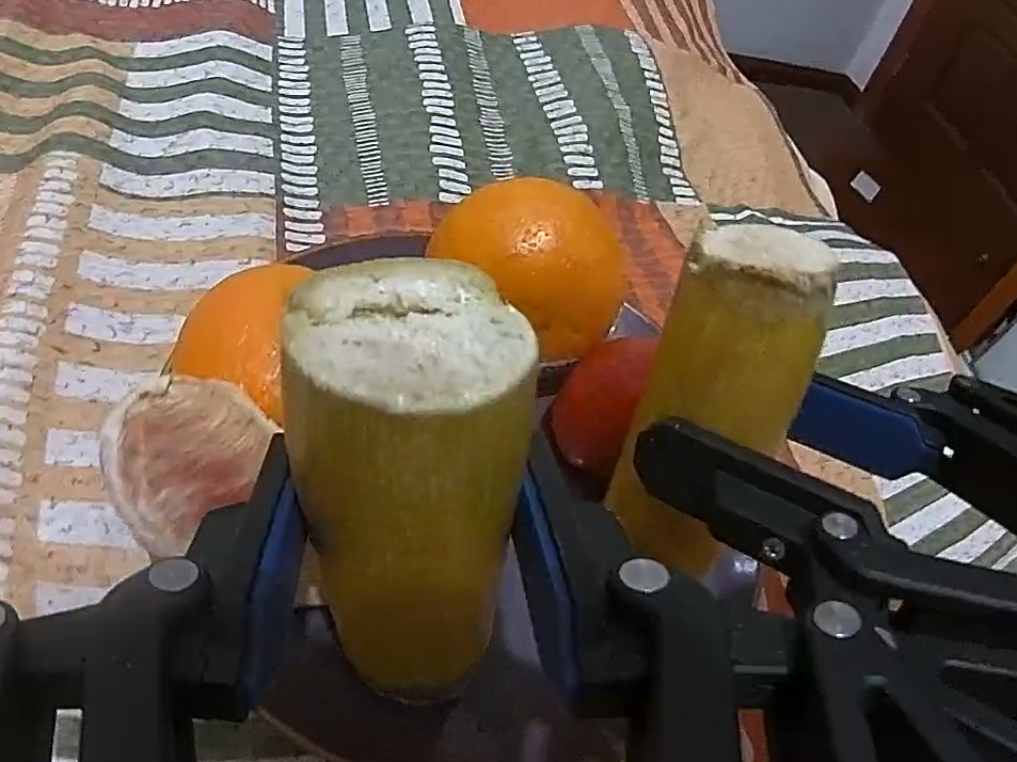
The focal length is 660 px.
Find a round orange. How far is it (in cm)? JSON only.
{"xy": [550, 249], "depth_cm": 19.4}
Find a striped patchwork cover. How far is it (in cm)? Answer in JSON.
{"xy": [58, 105], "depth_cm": 26.2}
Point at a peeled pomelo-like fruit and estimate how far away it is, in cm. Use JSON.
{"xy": [188, 442], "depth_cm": 12.9}
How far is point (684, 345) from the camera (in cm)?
12.5
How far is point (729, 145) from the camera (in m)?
0.36
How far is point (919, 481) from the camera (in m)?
0.22
